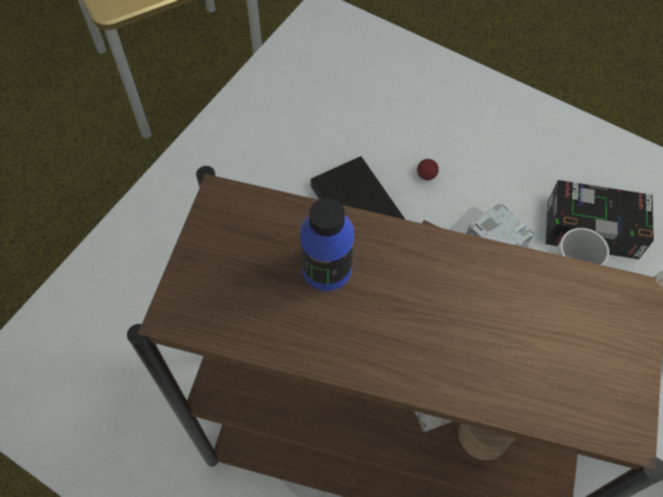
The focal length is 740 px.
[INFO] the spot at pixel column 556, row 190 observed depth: 50.1 in
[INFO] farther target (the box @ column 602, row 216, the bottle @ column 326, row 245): The box
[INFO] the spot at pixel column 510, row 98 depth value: 57.1 in
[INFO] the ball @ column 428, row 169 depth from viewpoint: 52.1 in
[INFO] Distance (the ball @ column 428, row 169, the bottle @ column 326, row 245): 28.8 in
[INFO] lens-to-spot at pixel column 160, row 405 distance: 45.3 in
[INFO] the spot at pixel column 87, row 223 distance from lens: 80.7 in
